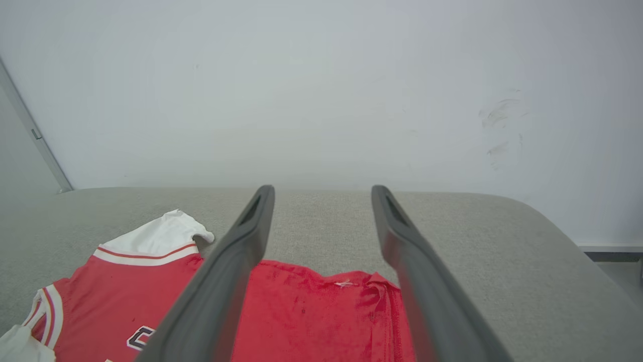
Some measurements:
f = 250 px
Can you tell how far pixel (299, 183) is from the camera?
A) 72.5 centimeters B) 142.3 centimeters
A) 72.5 centimeters
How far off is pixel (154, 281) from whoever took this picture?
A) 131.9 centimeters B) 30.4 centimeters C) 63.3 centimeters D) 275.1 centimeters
B) 30.4 centimeters
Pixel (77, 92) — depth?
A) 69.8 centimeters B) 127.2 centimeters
A) 69.8 centimeters
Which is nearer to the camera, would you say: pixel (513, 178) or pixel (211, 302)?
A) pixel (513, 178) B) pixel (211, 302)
B) pixel (211, 302)
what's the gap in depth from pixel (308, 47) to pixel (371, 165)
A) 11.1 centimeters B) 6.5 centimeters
A) 11.1 centimeters
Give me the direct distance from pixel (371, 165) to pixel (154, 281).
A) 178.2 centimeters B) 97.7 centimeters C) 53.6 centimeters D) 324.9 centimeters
C) 53.6 centimeters
